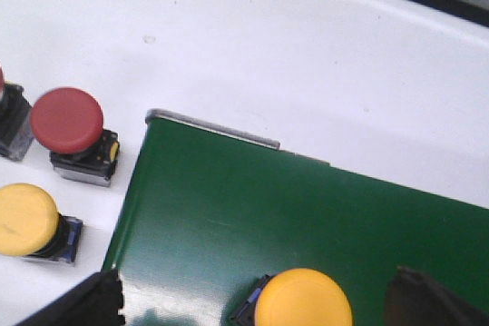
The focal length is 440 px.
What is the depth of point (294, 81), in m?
0.361
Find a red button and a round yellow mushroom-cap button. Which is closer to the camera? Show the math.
Red button: at (65, 115), depth ≈ 24.3 cm
Round yellow mushroom-cap button: at (303, 317), depth ≈ 18.0 cm
Comparison: 18.0 < 24.3
Closer to the camera: round yellow mushroom-cap button
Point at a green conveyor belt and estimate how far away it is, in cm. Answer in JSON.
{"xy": [224, 211], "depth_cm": 25.0}
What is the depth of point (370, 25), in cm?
38.8
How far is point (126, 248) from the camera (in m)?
0.236
